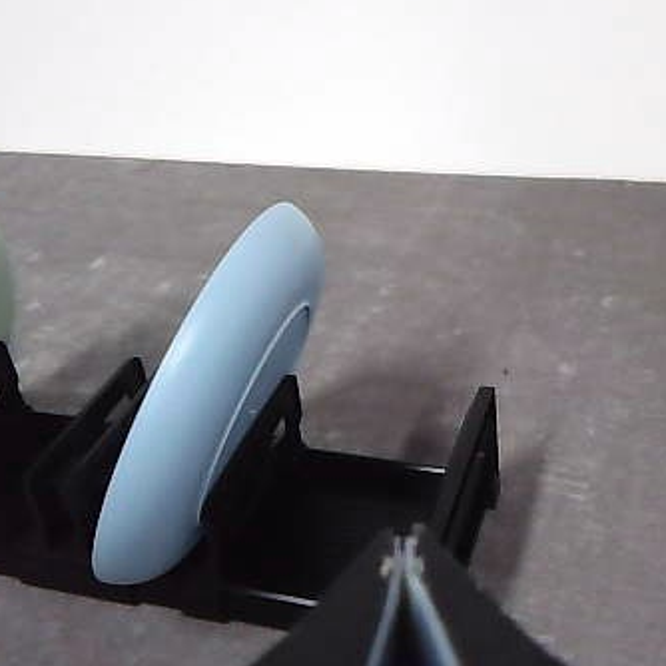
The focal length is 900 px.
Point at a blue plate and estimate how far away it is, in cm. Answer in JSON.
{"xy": [240, 337], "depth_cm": 35.4}
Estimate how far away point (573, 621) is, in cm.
43.3
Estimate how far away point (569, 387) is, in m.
0.570
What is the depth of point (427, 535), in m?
0.130
